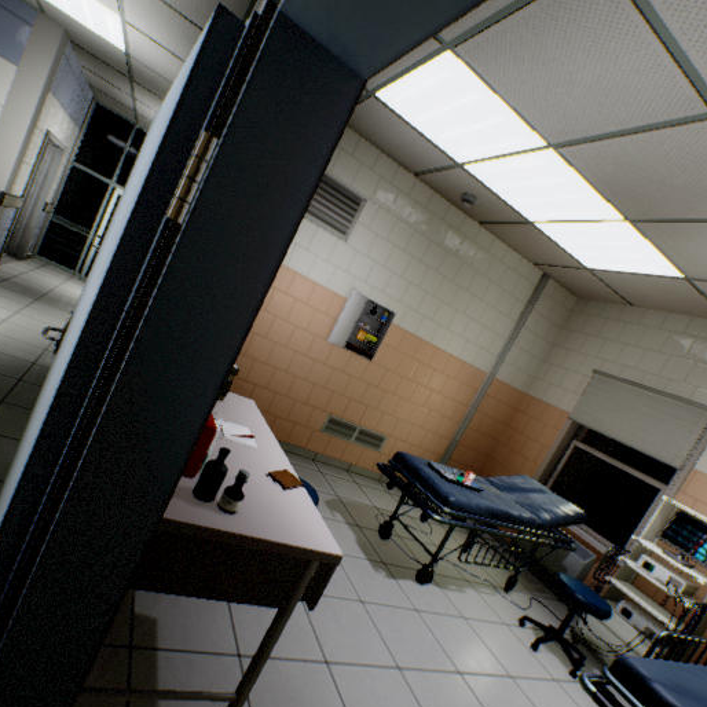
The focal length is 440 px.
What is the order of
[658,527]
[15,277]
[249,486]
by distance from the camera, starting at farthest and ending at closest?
[15,277] → [658,527] → [249,486]

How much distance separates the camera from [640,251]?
4025mm

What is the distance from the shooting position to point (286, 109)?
875 millimetres

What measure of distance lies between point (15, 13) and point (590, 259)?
713cm

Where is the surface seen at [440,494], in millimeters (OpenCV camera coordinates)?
(655, 1077, 3348)

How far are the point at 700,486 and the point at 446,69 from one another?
423cm

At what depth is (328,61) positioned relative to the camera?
34.8 inches

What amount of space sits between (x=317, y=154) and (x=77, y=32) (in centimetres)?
647

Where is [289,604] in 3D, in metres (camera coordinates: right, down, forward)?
(-0.24, 0.93, 1.57)

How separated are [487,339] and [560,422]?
1.36 metres

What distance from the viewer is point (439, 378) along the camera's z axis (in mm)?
5600

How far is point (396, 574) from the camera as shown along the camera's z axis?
3.50 meters

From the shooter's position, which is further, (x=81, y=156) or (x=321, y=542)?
(x=81, y=156)

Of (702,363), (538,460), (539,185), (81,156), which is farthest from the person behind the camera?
(81,156)

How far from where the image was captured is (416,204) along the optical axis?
15.9 ft

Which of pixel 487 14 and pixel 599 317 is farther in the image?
pixel 599 317

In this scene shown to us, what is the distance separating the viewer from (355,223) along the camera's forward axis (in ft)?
15.1

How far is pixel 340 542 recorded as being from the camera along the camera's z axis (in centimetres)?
353

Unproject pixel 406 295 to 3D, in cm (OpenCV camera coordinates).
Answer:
(59, -65, 509)

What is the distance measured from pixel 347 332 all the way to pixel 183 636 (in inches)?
126

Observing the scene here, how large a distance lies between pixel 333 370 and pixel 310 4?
4260 mm

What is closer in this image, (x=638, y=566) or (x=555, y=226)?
(x=638, y=566)

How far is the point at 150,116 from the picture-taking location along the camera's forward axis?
7.60 metres
